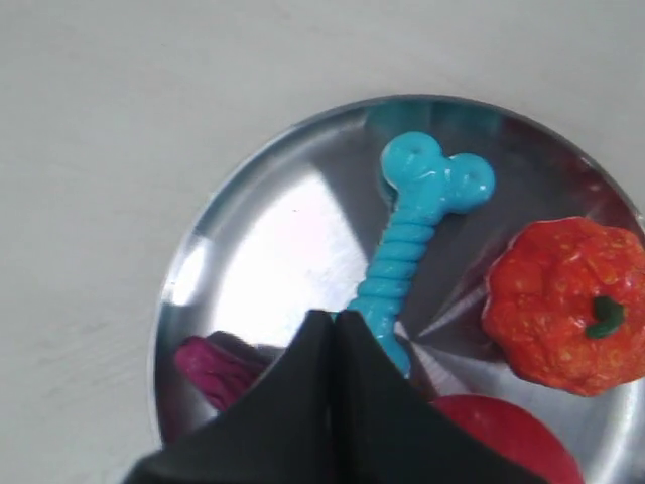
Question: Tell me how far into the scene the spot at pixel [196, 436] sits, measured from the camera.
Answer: about 6.4 centimeters

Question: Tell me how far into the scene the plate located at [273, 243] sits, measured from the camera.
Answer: about 26.6 centimeters

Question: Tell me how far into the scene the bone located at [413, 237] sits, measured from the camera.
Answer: about 24.7 centimeters

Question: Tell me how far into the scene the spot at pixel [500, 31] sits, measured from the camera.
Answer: about 29.4 centimeters

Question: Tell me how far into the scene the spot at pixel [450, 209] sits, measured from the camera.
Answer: about 25.4 centimeters

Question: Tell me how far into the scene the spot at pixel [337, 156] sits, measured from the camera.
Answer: about 26.6 centimeters

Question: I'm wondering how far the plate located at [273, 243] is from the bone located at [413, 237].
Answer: about 7.4 centimeters

